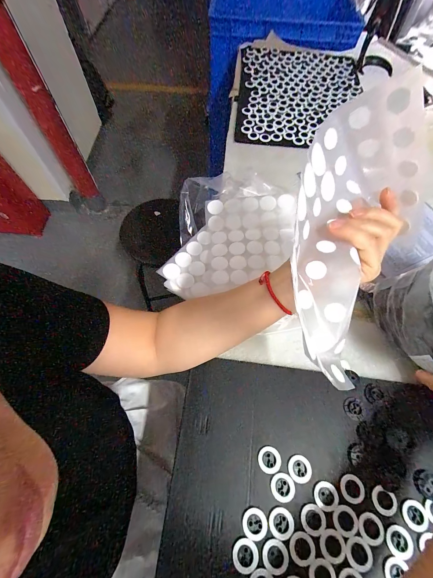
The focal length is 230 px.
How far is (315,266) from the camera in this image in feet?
0.724

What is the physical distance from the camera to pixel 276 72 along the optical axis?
2.312 feet

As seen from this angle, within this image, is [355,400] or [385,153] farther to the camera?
[355,400]

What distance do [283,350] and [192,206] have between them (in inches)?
13.61

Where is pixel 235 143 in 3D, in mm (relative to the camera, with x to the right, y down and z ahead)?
(46, -366, 590)

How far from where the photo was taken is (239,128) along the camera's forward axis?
604mm

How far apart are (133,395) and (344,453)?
0.406 meters

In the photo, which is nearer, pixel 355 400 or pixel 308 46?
pixel 355 400

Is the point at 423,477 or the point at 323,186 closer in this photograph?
the point at 323,186

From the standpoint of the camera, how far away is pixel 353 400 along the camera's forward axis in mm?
327

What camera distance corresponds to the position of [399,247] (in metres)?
0.457

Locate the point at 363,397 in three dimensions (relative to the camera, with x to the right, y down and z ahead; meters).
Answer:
(0.208, 0.152, 0.330)

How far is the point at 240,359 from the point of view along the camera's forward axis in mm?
362

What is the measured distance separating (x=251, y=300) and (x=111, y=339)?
0.638 ft

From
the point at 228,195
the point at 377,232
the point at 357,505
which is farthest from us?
the point at 228,195

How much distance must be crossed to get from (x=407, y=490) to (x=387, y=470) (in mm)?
26

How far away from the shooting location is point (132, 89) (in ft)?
0.659

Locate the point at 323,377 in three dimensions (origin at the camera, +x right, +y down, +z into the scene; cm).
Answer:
(15.6, 12.9, 34.2)

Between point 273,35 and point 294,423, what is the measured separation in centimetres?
103.3

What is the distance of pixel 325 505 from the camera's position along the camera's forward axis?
0.915ft

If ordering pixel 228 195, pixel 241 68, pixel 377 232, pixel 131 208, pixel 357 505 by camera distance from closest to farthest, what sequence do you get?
1. pixel 377 232
2. pixel 357 505
3. pixel 131 208
4. pixel 228 195
5. pixel 241 68

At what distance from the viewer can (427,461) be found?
0.298m

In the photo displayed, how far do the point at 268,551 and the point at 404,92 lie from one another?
47.8 centimetres
